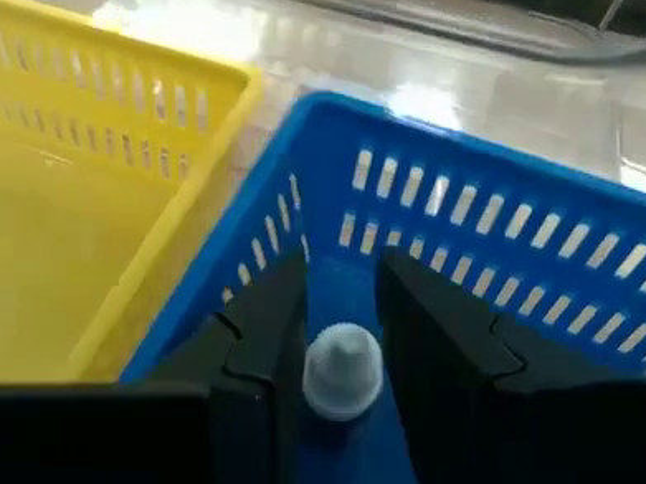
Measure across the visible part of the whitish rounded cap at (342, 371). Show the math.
Actual size ≈ 2.2 cm
Endpoints: (342, 322), (342, 422)
Size in pixels = 422 - 322 = 100 px
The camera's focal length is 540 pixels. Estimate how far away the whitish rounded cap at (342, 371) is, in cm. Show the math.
Distance = focal length · actual size / size in pixels = 540 · 2.2 / 100 = 11.9 cm
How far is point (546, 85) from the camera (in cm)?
23.3
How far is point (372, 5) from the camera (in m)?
0.264
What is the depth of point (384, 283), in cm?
10.1
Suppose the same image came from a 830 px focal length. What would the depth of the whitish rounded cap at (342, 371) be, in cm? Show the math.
Distance = focal length · actual size / size in pixels = 830 · 2.2 / 100 = 18.3 cm
